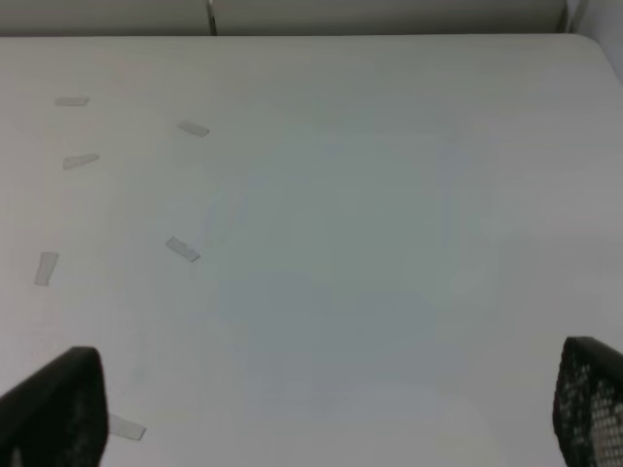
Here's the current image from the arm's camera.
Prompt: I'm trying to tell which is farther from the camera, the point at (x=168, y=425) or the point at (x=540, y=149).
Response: point at (x=540, y=149)

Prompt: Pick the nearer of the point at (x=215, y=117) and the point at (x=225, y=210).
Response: point at (x=225, y=210)

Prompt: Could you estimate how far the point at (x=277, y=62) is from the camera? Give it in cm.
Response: 63.7

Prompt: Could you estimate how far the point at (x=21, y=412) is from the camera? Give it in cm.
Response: 8.9

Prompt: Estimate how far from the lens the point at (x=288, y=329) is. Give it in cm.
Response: 42.9

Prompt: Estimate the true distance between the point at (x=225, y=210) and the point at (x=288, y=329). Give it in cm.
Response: 12.8

